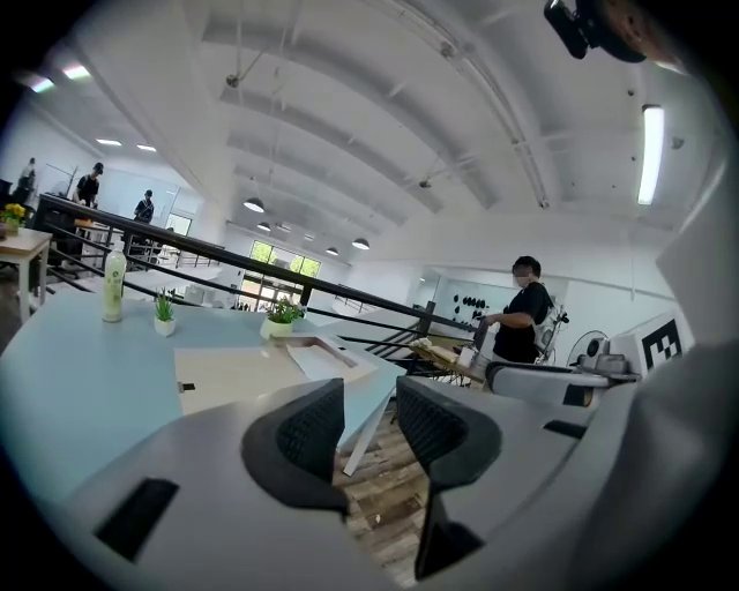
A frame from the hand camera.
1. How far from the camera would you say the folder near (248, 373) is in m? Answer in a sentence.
I'd say 0.38 m.
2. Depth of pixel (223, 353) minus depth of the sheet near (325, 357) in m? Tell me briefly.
Around -0.25 m, I think.
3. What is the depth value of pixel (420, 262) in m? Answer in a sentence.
The camera is 4.57 m from pixel (420, 262).
